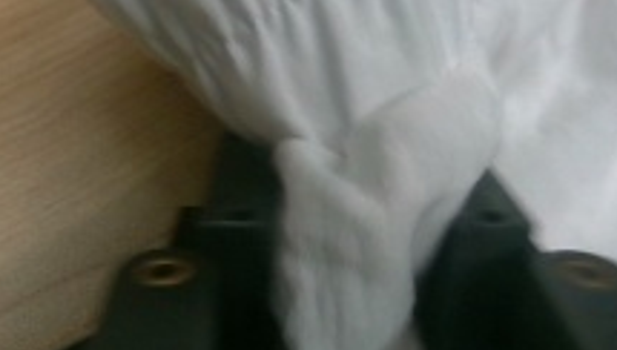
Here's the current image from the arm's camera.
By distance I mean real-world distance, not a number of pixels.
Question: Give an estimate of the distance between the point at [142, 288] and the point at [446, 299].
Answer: About 3.8 cm apart.

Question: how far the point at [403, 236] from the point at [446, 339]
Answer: I get 1.4 cm.

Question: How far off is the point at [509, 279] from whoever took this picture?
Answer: The camera is 7.9 cm from the point at [509, 279].

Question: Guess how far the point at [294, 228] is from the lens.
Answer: Maybe 8.4 cm.

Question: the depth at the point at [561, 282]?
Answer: The depth is 7.2 cm.

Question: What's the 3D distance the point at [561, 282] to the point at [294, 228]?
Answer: Around 3.3 cm.

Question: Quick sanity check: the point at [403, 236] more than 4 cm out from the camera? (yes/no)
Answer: yes

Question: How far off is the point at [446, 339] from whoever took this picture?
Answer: Around 8.1 cm.

